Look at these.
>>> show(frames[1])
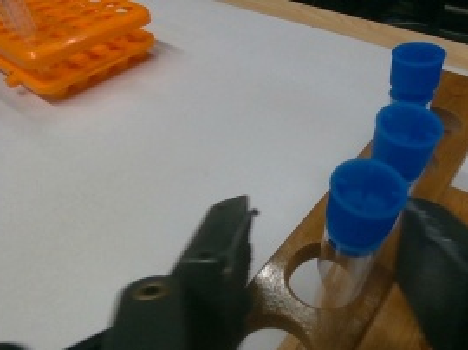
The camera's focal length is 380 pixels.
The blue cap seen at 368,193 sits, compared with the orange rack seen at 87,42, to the right in the photo.
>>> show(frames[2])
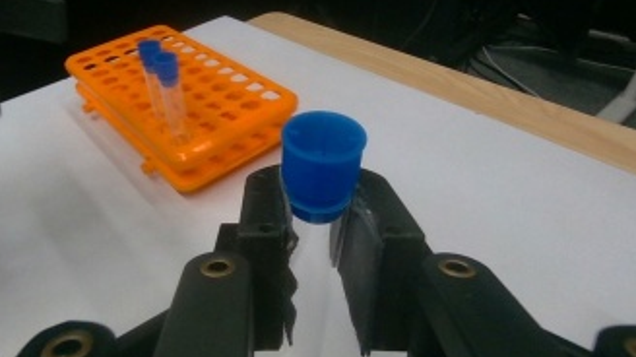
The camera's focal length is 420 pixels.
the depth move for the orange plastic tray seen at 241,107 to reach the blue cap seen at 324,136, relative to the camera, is closer
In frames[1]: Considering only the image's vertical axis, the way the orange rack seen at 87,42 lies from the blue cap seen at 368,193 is up.
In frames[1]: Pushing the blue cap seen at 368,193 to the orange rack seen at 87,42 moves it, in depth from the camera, farther
